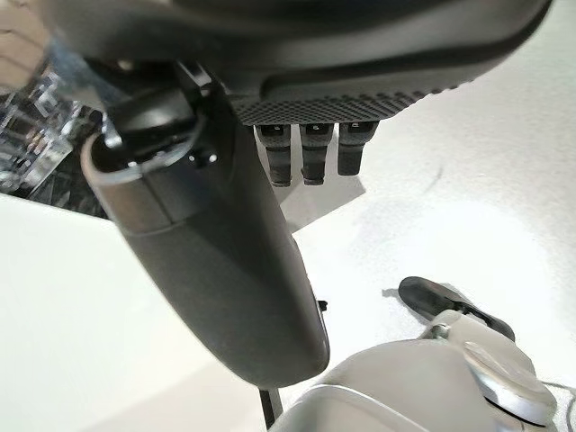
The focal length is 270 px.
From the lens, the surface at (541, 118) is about 21.9 inches away.
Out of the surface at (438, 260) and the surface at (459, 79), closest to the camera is the surface at (459, 79).
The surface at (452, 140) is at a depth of 25.1 inches.
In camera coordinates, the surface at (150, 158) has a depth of 1.9 inches.
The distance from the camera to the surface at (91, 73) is 1.8 inches.
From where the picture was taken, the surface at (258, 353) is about 3.2 inches away.
